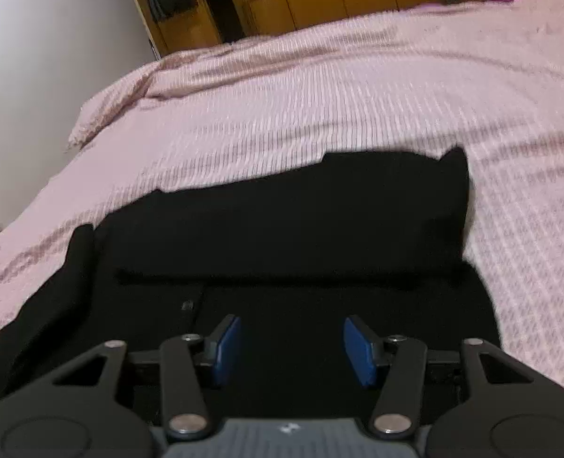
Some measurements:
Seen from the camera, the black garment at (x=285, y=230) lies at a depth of 0.311m.
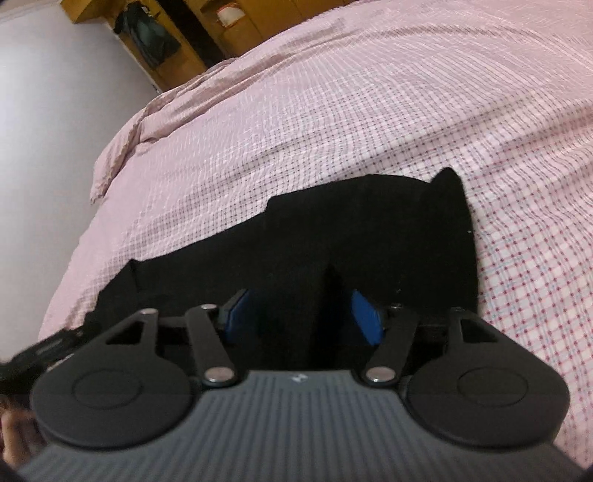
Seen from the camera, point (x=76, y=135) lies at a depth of 1.630m.
